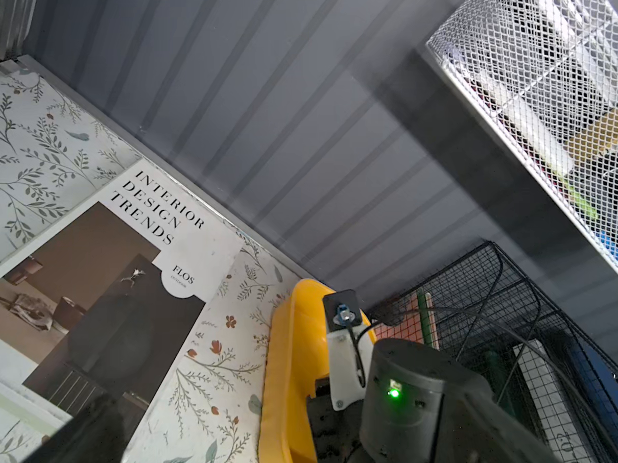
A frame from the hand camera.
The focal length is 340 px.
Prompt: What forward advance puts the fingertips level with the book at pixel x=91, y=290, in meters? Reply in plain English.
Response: Moving straight along its axis, the tool tip reaches the level of the book at pixel x=91, y=290 after 0.188 m.

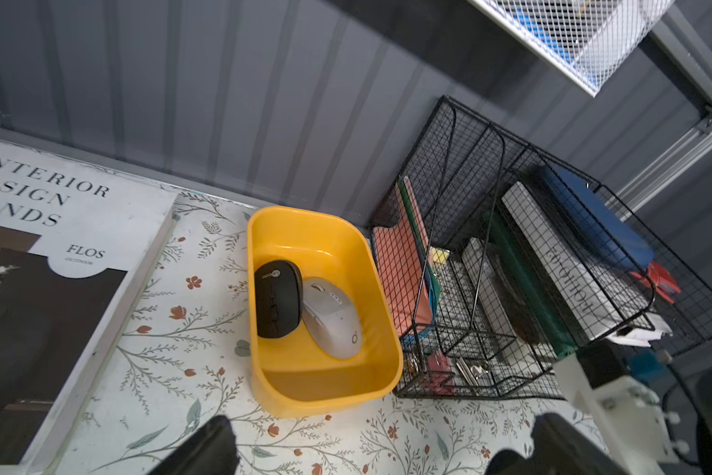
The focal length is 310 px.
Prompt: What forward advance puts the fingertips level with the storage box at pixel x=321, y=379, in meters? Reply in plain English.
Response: Moving straight along its axis, the tool tip reaches the level of the storage box at pixel x=321, y=379 after 0.194 m.

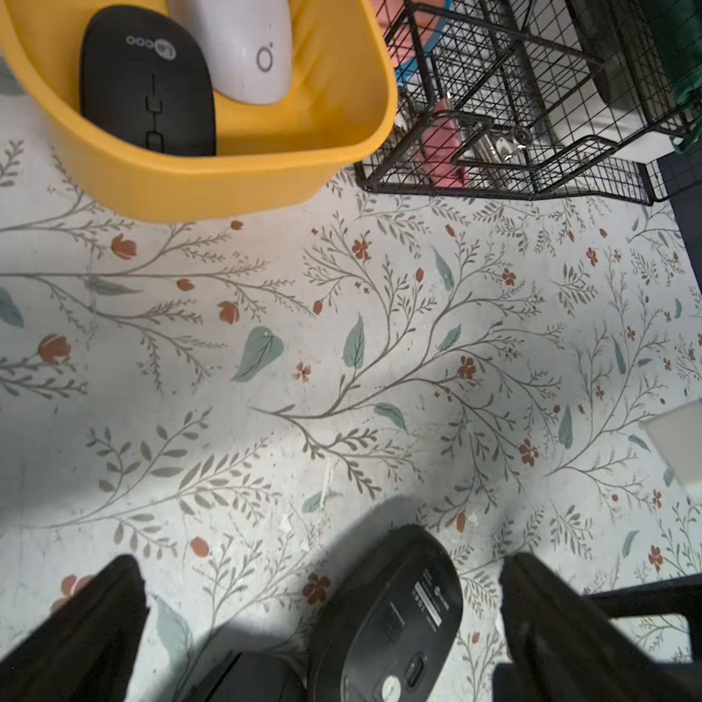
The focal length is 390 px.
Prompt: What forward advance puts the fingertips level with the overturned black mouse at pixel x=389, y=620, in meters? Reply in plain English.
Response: Moving straight along its axis, the tool tip reaches the level of the overturned black mouse at pixel x=389, y=620 after 0.042 m.

